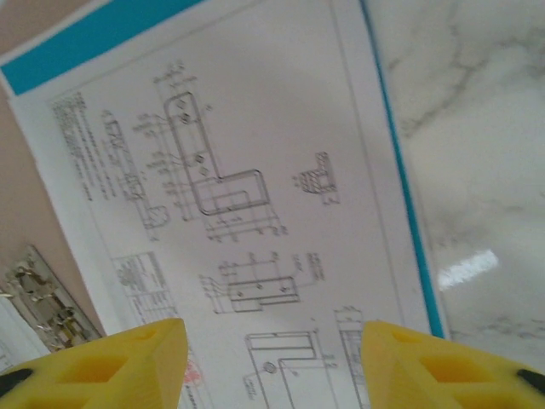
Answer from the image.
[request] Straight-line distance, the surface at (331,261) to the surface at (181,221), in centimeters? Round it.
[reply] roughly 9 cm
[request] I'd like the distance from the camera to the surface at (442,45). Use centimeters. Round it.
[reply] roughly 13 cm
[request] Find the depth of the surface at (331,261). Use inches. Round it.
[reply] roughly 7 in
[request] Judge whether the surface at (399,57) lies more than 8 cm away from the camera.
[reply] yes
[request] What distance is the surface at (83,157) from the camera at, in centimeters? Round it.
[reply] roughly 20 cm
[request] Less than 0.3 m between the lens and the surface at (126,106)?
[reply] yes
